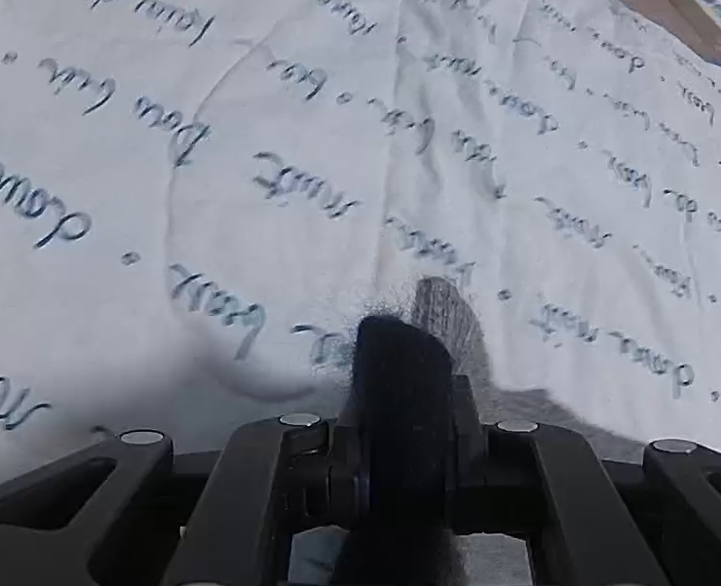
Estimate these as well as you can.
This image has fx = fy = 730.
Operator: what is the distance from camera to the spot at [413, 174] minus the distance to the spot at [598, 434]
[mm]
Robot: 43 mm
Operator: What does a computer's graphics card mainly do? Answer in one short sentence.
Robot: It processes and renders the images shown on the display.
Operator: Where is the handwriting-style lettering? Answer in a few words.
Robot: On the white fabric
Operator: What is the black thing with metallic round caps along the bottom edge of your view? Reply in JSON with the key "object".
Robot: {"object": "gripper"}
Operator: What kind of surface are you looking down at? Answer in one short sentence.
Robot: I'm looking at a white, wrinkled fabric printed with dark handwriting-style words.
